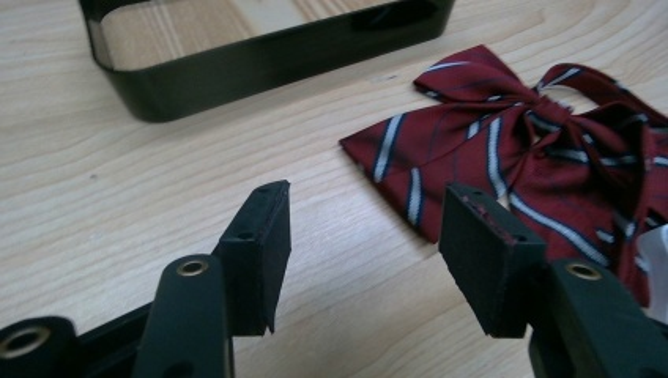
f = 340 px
Can you measure the point at (240, 125) to the point at (501, 122)? Report lengths in metres. 0.126
Along the viewing direction, how far away is the point at (452, 337)? Report lengths in metres. 0.118
Depth reading at the point at (501, 122)? Report lengths in metres. 0.161
Find which of the point at (345, 224) and the point at (240, 125) lies farther from the camera. point at (240, 125)
what depth is the point at (118, 197) at
Report lengths in metres. 0.142
Can you measure the point at (345, 224) to the point at (298, 136)? Report lengths in metres. 0.052
